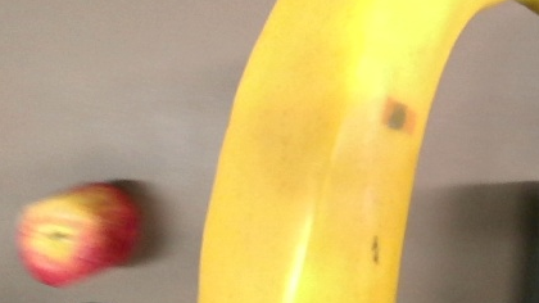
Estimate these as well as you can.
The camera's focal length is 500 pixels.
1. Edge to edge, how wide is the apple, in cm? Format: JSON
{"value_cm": 6.0}
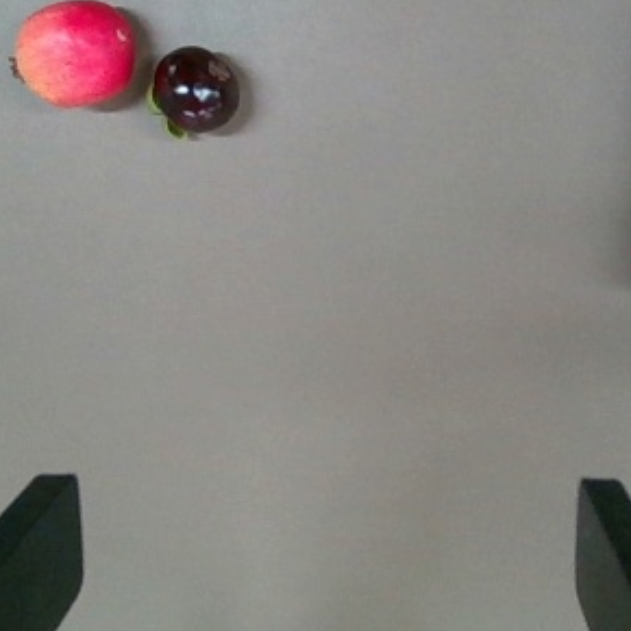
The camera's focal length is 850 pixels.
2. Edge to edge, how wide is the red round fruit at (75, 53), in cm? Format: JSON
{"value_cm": 8.1}
